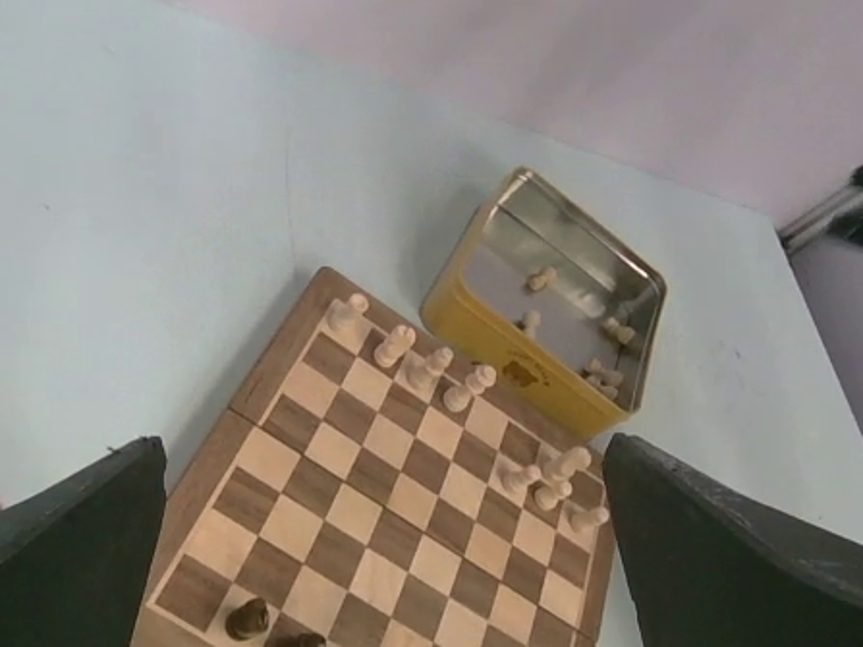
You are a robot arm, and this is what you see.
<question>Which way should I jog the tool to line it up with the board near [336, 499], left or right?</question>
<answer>left</answer>
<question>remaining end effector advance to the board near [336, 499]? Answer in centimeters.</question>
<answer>13.8</answer>
